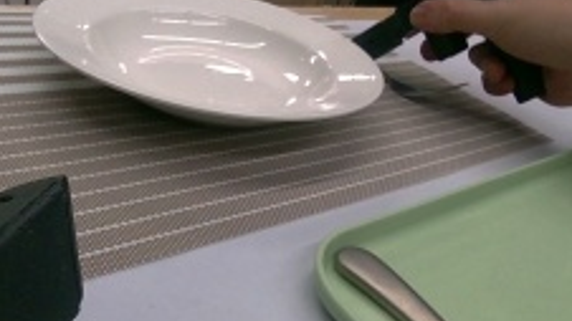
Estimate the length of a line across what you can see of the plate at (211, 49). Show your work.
True size ≈ 20.4 cm
Edge pixels: (35, 20), (382, 90)
Size in pixels = sqrt((382 - 35)^2 + (90 - 20)^2) = 354 px
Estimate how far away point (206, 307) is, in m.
0.20
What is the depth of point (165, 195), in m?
0.25
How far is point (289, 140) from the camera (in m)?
0.33
